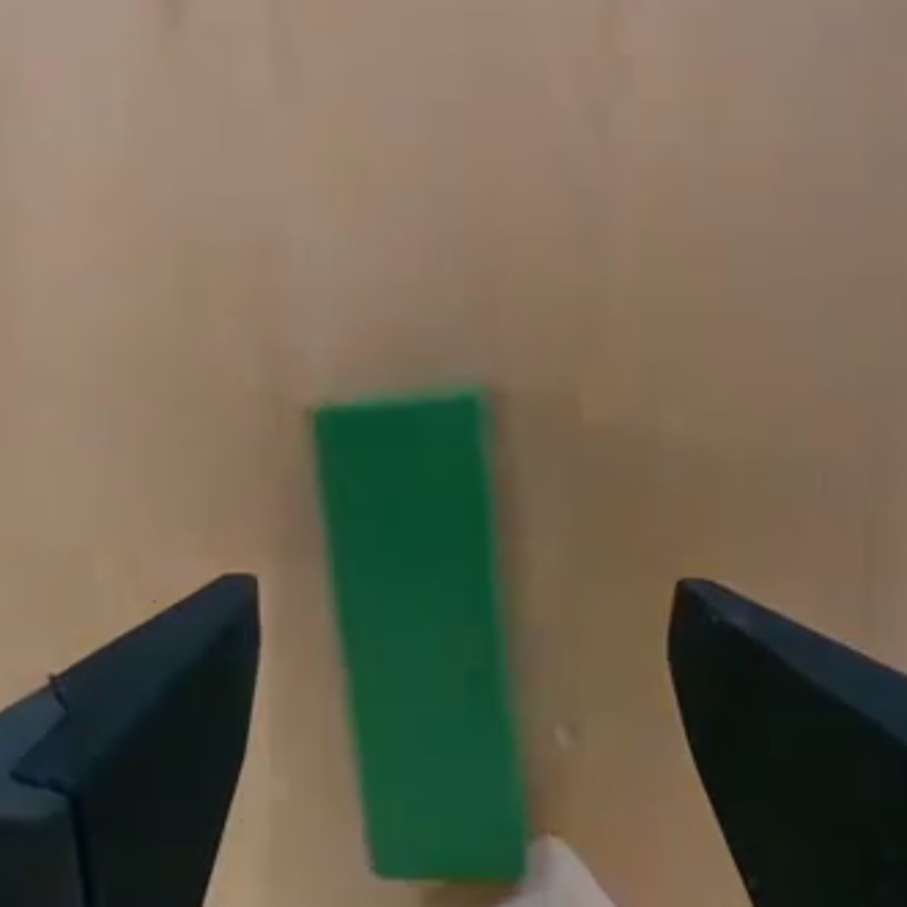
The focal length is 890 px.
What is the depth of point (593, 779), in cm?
14.4
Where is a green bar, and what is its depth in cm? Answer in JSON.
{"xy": [404, 448], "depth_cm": 13.0}
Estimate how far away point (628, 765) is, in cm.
14.2
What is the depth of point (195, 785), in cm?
8.3
